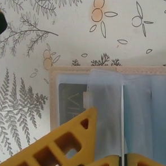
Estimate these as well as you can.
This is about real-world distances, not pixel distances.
As the crow flies, the spot at pixel (79, 132) to the spot at pixel (160, 152) is 49 millimetres.
The distance of the spot at pixel (141, 59) from the spot at pixel (163, 150) is about 53 millimetres.
Looking at the spot at pixel (160, 152) and the spot at pixel (143, 158), the camera sits closer to the spot at pixel (143, 158).
Looking through the camera, the spot at pixel (163, 150) is about 117 millimetres away.
Comparing how far the spot at pixel (57, 85) and the spot at pixel (164, 49) are from the camera, the farther is the spot at pixel (57, 85).
Comparing the spot at pixel (79, 132) with the spot at pixel (141, 59), the nearer to the camera is the spot at pixel (79, 132).
